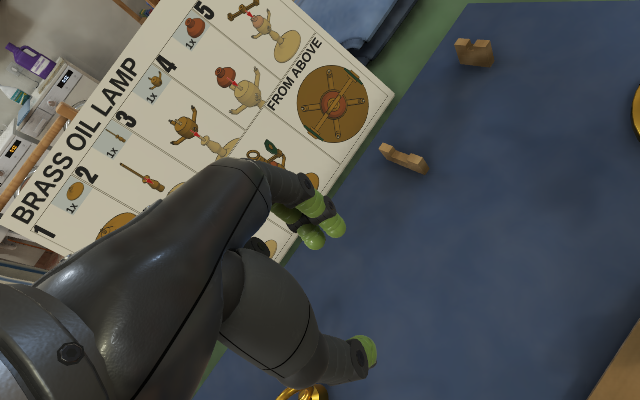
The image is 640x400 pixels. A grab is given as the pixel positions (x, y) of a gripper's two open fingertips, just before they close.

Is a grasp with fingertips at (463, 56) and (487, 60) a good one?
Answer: No

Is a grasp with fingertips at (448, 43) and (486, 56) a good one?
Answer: No

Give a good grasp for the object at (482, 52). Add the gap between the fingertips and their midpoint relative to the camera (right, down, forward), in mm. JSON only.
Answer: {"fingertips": [[455, 75], [497, 40]], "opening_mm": 60, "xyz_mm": [191, -173, 397]}

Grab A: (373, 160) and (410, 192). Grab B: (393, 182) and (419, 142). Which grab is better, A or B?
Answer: B

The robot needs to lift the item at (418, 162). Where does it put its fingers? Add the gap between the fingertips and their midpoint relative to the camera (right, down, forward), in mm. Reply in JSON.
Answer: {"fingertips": [[397, 172], [412, 150]], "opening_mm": 33, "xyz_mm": [103, -47, 395]}

